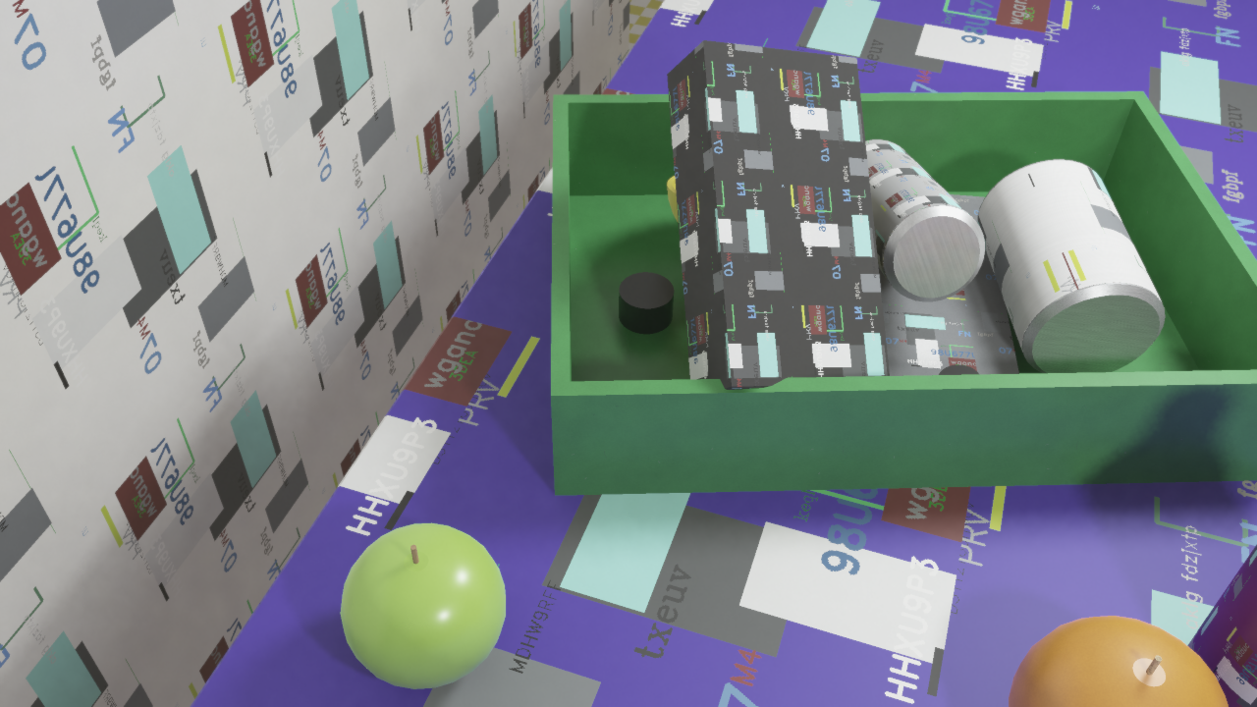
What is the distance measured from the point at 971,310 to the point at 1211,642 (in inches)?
9.00

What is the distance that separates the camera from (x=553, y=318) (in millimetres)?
573

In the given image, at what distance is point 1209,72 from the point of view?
35.42 inches

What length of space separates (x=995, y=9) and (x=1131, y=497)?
52.4 cm

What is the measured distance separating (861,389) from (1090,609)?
152 mm

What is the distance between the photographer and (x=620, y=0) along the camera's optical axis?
1664 mm

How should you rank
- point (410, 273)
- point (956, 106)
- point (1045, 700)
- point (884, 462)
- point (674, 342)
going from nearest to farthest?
point (1045, 700)
point (884, 462)
point (674, 342)
point (956, 106)
point (410, 273)

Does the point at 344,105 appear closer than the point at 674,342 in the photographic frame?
No

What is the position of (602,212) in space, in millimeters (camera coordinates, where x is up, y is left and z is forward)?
(93, 17, 752)

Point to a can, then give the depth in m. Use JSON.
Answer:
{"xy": [919, 228], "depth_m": 0.578}

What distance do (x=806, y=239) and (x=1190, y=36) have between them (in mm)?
568

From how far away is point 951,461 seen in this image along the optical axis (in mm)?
582

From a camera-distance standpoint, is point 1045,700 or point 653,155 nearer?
point 1045,700

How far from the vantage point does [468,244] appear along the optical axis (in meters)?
1.335

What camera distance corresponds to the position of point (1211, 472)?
59.8 cm

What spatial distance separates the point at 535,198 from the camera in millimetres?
766

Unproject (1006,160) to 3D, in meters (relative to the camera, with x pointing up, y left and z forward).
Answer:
(0.128, -0.251, 0.759)

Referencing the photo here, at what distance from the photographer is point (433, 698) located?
0.506m
